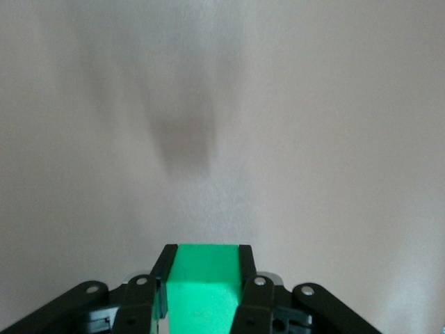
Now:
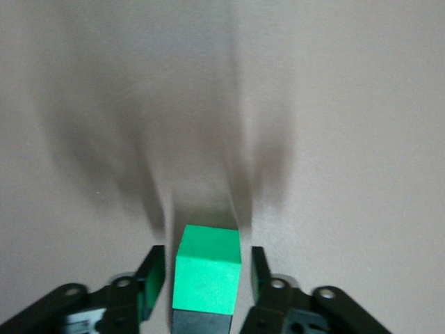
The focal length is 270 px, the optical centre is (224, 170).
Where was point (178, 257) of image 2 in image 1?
moved
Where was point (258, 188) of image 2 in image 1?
out of view
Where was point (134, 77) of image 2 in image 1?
out of view
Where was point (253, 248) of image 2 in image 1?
on the gripper
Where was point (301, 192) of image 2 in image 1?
out of view
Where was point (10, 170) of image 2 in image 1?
out of view
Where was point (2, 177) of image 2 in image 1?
out of view
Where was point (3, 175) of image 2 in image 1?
out of view
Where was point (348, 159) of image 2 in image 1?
out of view
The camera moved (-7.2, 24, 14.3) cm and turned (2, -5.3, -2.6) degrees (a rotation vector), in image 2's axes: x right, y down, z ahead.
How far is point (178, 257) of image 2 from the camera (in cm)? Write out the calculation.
Match in image 1: it moved, so can't triangulate
Estimated depth ≈ 12.9 cm
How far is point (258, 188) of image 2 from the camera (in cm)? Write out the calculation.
Match in image 1: out of view, so can't triangulate
Estimated depth ≈ 16.3 cm
